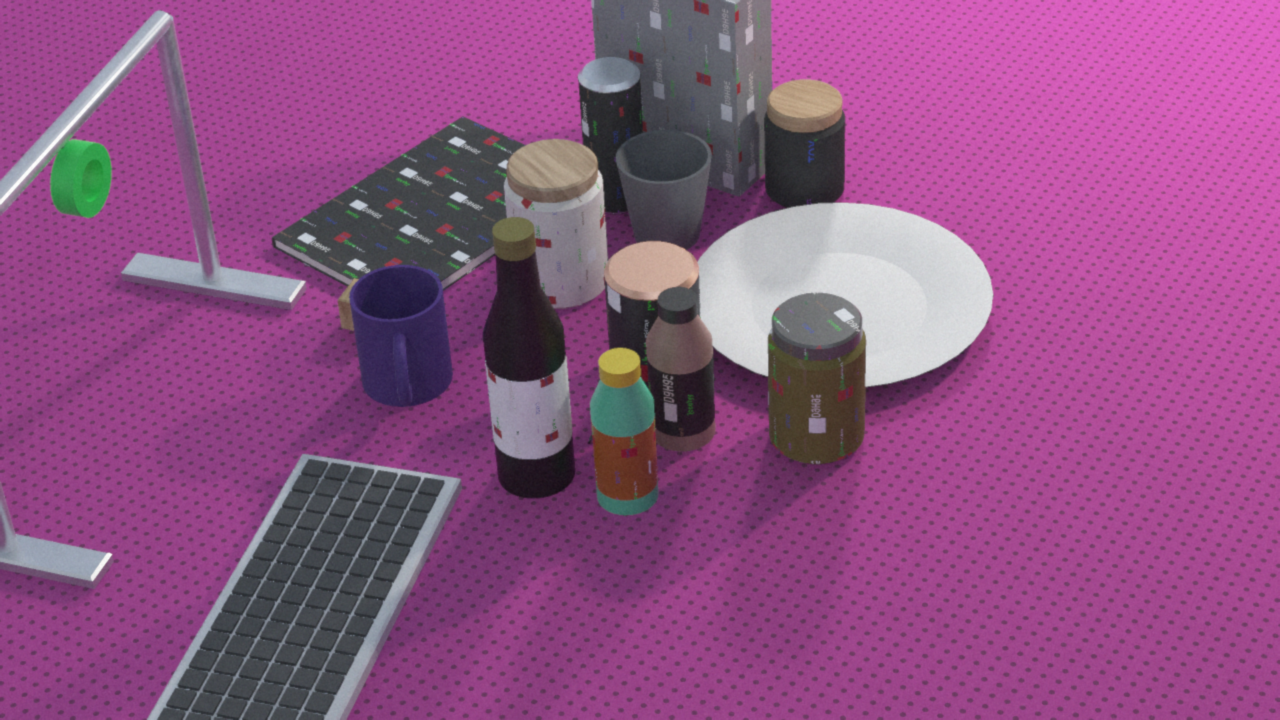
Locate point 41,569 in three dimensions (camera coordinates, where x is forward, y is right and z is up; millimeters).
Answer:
(1791, -442, -155)

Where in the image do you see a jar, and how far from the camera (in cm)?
[561,216], 195.9 cm

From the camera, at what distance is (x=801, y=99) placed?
2079mm

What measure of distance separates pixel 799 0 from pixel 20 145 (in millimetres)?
765

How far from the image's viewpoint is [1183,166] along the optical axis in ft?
7.041

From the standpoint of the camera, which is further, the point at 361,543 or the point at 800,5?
the point at 800,5

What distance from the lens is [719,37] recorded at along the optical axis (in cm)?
204.7

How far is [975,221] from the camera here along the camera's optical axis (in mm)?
2096

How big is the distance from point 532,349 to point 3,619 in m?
0.434

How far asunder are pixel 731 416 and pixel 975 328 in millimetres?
215

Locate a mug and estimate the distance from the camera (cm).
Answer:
(401,335), 188.5 cm

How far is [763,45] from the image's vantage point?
208.2 centimetres

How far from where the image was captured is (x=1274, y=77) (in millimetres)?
2251

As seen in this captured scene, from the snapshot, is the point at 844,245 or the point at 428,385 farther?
the point at 844,245

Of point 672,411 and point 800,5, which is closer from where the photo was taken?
point 672,411

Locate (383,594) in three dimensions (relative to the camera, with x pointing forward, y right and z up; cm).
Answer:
(174.4, -18.5, -16.9)

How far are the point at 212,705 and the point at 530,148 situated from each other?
56.3cm

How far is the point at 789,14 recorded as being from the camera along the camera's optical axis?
7.802 feet

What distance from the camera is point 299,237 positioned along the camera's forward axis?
210.3 centimetres
